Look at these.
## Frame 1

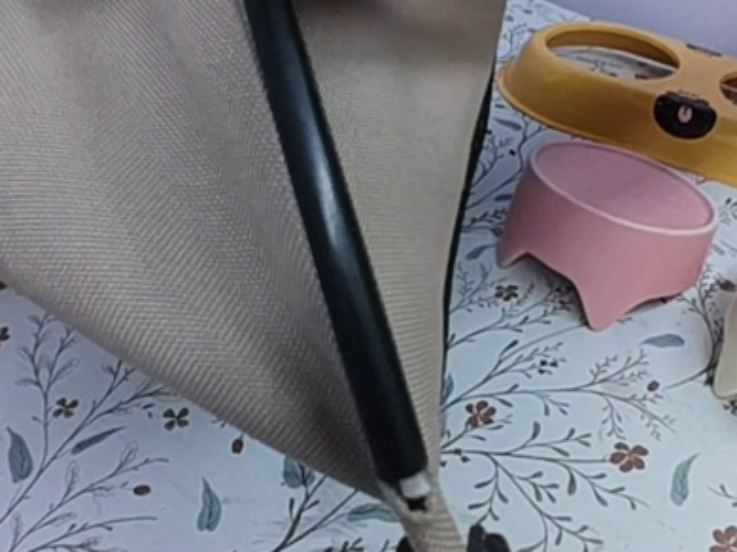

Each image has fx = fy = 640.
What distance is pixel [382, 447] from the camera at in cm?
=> 7.2
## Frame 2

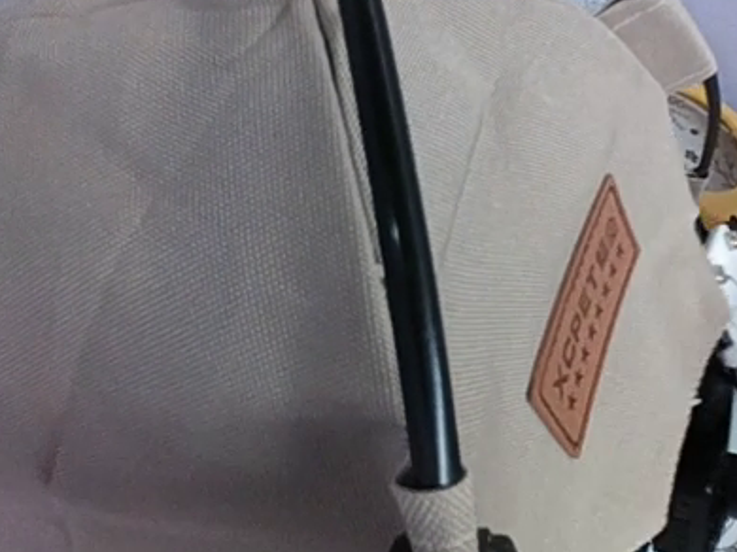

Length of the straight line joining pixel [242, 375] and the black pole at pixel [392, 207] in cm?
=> 3.8
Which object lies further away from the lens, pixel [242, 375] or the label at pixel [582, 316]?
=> label at pixel [582, 316]
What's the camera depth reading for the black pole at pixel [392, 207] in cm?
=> 7.6
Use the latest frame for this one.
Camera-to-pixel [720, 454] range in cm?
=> 19.3
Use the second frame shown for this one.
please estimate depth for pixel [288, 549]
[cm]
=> 10.0
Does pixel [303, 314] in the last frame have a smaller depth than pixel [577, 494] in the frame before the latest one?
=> Yes
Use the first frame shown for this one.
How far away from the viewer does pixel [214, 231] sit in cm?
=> 8.6
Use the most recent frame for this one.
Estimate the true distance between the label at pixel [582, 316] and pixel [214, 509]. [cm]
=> 7.8
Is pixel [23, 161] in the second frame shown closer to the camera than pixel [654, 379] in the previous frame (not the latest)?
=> Yes
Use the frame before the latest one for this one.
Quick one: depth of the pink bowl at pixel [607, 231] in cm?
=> 31.2
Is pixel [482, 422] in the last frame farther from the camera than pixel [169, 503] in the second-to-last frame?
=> No
